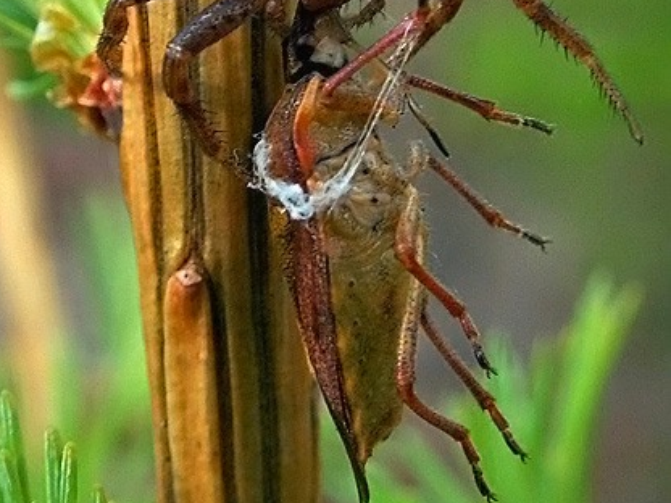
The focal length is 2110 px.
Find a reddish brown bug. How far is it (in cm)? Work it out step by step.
Location: (371, 245)
Edges: (352, 66), (366, 497)
Size in pixels = sqrt((366 - 352)^2 + (497 - 66)^2) = 431 px
Physical size ≈ 1.0 cm
Depth = focal length * physical size / size in pixels = 2110 * 1.0 / 431 = 4.9 cm
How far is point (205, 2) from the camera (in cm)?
5.0
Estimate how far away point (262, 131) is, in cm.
4.9
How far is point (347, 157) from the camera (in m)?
0.050
